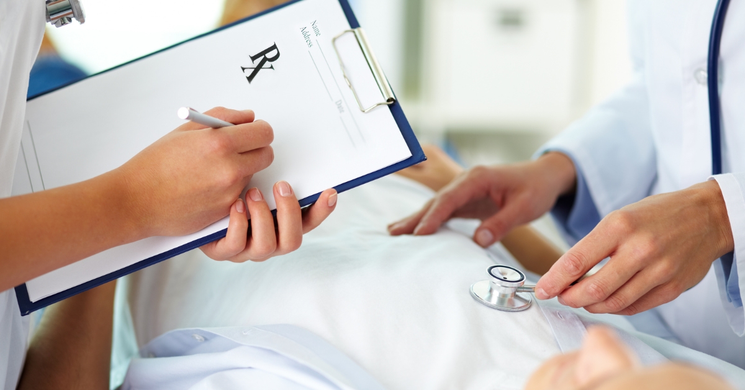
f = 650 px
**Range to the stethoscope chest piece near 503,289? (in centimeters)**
about 51.2 cm

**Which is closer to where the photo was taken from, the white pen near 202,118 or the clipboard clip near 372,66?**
the white pen

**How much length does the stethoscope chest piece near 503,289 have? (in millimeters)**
about 50 mm

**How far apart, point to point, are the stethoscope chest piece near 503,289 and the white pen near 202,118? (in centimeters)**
about 26.4 cm

